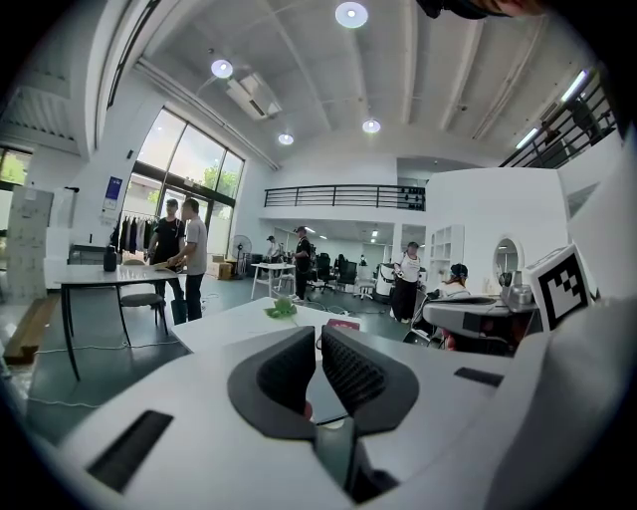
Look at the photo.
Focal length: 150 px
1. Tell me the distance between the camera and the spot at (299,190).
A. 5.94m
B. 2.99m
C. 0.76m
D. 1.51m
A
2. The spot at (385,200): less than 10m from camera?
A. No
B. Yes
B
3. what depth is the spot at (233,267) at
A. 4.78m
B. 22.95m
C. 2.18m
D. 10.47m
A
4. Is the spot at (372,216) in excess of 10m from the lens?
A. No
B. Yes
A
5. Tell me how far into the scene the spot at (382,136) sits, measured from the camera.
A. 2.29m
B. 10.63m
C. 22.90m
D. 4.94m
D
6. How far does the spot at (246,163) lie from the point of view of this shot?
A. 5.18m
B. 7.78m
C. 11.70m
A
